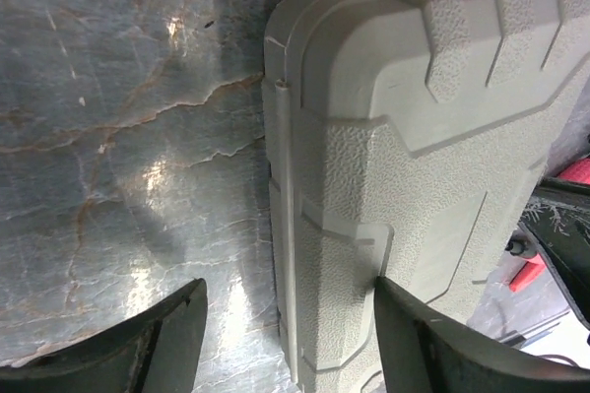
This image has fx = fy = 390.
### distance gripper fingertips→the red-handled screwdriver? [centimeters]
Something like 28.1 centimetres.

